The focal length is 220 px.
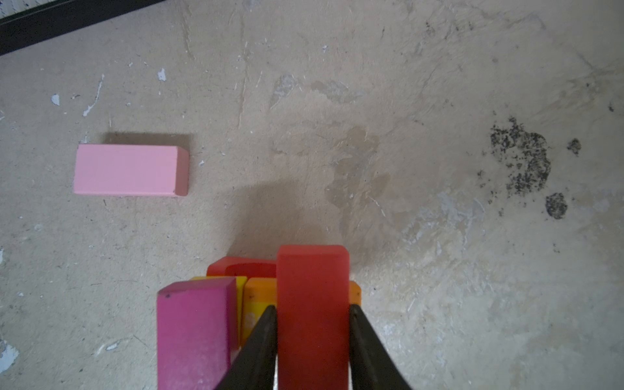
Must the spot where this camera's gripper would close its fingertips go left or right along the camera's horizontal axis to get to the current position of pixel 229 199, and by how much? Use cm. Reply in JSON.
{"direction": "left", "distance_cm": 5.6}

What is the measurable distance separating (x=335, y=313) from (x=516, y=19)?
25.9cm

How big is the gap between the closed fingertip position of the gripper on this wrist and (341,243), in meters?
0.067

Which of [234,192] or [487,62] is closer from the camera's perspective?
[234,192]

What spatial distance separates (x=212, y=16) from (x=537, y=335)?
0.325m

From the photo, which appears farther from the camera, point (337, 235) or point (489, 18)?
point (489, 18)

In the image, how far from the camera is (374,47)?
0.557 ft

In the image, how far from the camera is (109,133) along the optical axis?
15.1 centimetres

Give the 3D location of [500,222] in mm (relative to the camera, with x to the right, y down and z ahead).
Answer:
(142, 20, 164)

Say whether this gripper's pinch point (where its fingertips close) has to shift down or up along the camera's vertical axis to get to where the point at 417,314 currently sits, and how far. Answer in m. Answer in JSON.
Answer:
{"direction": "down", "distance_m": 0.028}

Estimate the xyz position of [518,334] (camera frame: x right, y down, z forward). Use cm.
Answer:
(15.0, 9.5, 15.8)

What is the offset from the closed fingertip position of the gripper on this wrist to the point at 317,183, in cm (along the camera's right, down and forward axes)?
(0.6, -5.8, 6.3)

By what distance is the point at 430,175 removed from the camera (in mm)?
164

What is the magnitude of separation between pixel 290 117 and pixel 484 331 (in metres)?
0.201

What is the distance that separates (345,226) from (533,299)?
149mm

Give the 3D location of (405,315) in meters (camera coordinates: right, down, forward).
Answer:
(0.066, 0.079, 0.154)

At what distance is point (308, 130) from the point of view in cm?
16.0

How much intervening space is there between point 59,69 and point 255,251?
0.182 metres

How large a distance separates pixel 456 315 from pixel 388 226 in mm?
76

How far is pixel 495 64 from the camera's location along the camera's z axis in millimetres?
176

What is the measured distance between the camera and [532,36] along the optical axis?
7.11 inches

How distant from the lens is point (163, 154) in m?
0.137

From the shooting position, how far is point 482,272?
0.160 m

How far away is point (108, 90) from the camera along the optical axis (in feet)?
0.504
